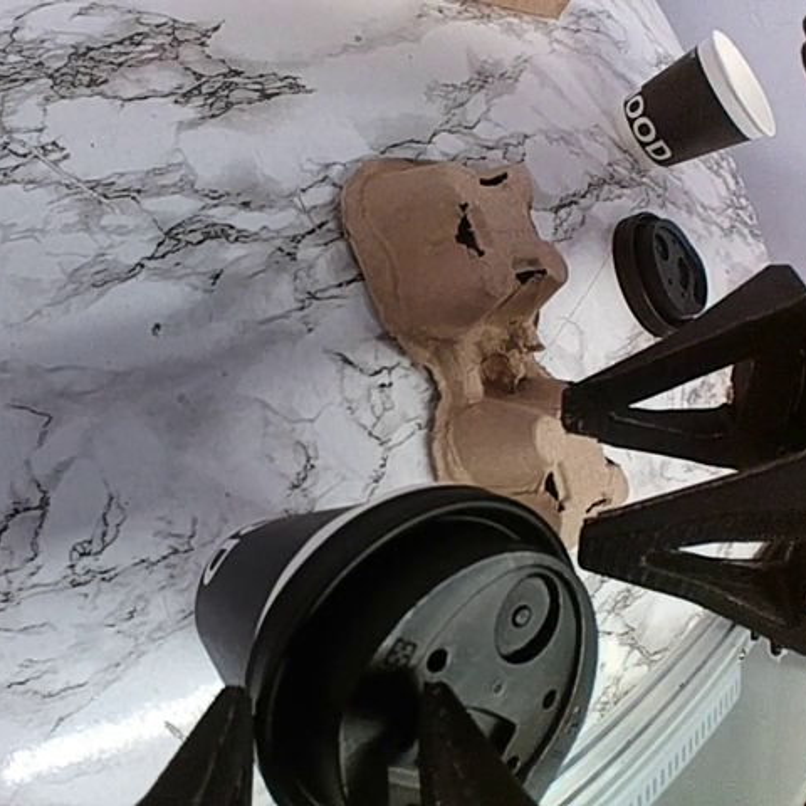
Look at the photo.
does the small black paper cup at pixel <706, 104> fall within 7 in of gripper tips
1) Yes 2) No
2
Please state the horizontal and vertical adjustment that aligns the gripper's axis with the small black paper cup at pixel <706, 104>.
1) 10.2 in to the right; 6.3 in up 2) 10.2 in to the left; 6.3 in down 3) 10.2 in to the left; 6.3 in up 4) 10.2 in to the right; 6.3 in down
1
